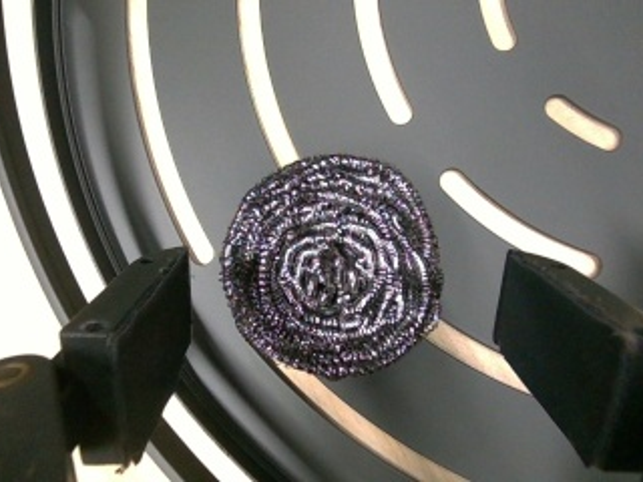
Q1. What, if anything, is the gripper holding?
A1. Nothing; the gripper is open.

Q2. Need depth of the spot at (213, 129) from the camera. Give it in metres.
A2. 0.150

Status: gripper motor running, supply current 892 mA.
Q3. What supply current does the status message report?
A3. 892 mA

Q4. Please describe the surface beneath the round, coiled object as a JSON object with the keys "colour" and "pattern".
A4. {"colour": "dark grey", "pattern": "curved slots"}

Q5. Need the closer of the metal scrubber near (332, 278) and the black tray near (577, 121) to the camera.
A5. metal scrubber

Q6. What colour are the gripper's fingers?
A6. The gripper's fingers are black.

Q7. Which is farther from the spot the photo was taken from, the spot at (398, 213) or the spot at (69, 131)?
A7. spot at (69, 131)

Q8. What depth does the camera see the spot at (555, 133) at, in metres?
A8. 0.144

